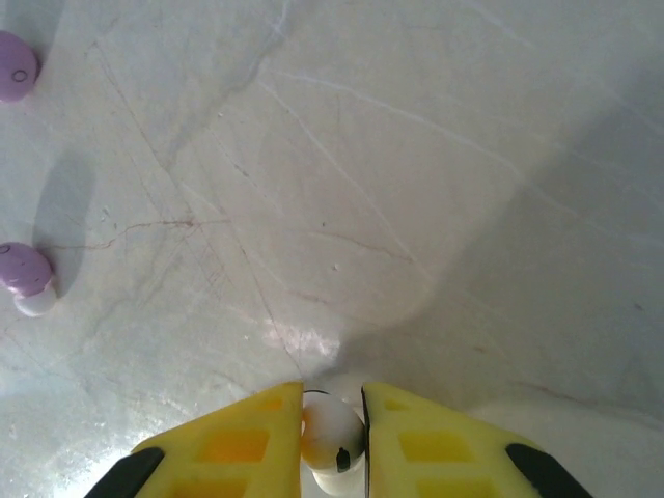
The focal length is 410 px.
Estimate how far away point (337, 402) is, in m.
0.091
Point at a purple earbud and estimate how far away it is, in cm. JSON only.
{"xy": [19, 66], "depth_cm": 12.1}
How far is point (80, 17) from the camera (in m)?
0.115
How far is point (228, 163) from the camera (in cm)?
10.3
